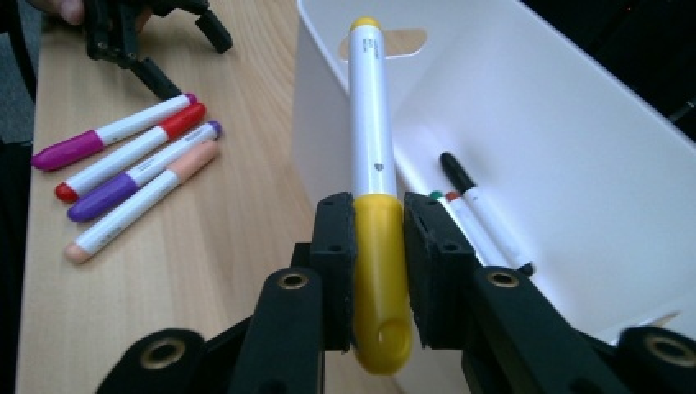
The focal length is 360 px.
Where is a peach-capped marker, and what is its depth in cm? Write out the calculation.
Location: (92, 240)
Edges: (70, 258), (214, 142)
Size in pixels = sqrt((214 - 70)**2 + (258 - 142)**2) = 185 px
Real size ~ 13.2 cm
Distance = focal length * real size / size in pixels = 360 * 13.2 / 185 = 25.7 cm
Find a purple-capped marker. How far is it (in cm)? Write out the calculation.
Location: (114, 191)
Edges: (71, 218), (219, 126)
Size in pixels = sqrt((219 - 71)**2 + (218 - 126)**2) = 174 px
Real size ~ 13.0 cm
Distance = focal length * real size / size in pixels = 360 * 13.0 / 174 = 26.9 cm
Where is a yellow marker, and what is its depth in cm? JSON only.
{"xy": [383, 312], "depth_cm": 8.4}
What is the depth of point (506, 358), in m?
0.053
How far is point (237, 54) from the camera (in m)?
0.401
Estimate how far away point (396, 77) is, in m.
0.323
